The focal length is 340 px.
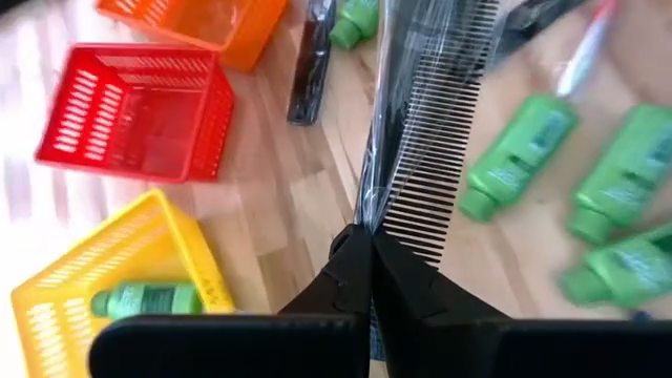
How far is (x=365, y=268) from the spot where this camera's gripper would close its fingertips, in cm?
3.2

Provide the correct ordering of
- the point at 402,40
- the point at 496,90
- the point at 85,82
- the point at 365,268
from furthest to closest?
the point at 85,82, the point at 496,90, the point at 402,40, the point at 365,268

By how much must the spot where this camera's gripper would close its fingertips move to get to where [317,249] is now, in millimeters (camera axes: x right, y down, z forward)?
(-27, 27, 167)

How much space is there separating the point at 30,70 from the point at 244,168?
31.0 centimetres

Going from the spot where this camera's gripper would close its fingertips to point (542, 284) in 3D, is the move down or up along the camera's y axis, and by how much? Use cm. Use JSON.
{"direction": "down", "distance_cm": 4.6}

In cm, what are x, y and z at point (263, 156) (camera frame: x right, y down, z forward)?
(-6.7, -3.2, 30.3)

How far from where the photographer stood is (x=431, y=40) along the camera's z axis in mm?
102

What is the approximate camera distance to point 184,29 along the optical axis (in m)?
0.341

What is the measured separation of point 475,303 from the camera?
0.062 metres

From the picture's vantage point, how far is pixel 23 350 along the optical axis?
0.256 metres

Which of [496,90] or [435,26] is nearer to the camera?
[435,26]

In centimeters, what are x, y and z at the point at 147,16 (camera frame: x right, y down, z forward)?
(-18.1, -16.8, 32.0)

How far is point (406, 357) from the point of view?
6.7 cm

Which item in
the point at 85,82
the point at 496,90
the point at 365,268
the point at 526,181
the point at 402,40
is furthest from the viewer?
the point at 85,82

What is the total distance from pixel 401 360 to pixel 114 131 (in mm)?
362

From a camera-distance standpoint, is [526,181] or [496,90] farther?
[496,90]

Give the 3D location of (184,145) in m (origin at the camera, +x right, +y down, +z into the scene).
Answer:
(-0.143, -0.044, 0.315)

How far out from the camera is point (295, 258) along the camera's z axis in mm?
280

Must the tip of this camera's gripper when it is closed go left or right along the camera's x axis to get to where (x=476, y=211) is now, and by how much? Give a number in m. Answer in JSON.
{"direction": "right", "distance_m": 0.086}

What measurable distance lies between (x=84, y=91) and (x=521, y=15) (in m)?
0.383

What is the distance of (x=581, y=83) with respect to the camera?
0.835ft

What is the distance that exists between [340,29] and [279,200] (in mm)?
153

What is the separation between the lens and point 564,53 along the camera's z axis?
26.1cm

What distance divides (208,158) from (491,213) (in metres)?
0.229

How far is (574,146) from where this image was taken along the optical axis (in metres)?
0.248

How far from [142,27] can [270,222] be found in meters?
0.203
